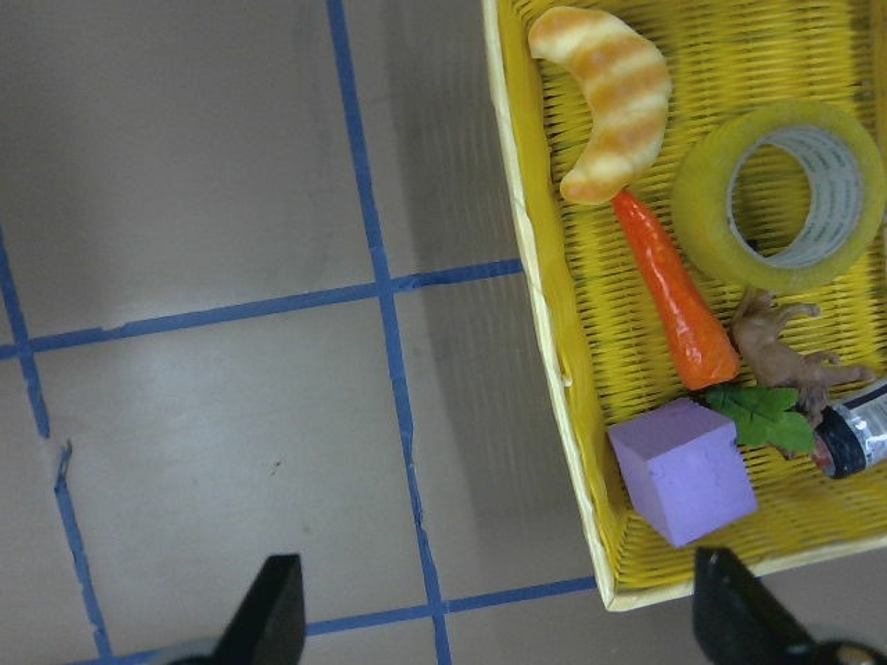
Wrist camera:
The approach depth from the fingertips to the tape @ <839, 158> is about 9 in.
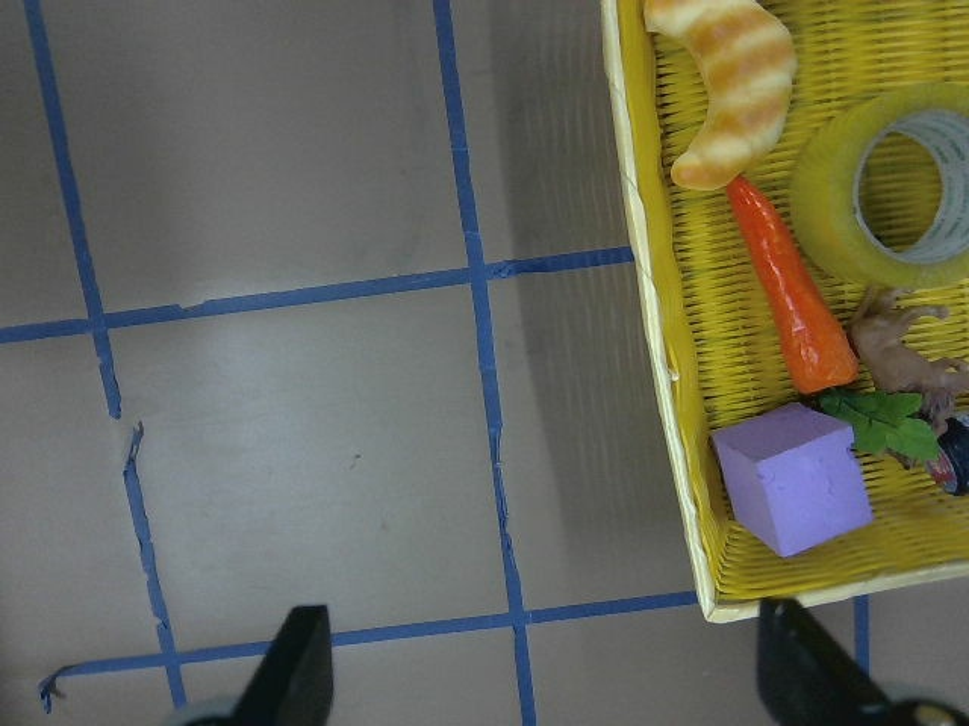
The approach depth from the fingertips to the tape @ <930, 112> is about 9 in.
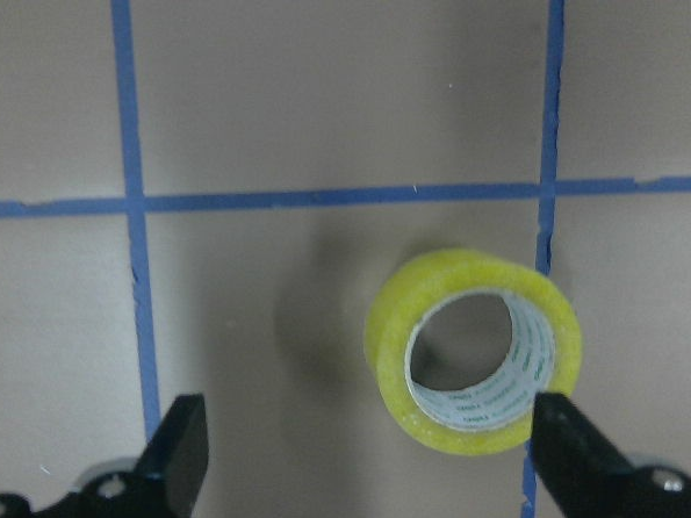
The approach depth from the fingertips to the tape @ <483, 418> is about 6 in.
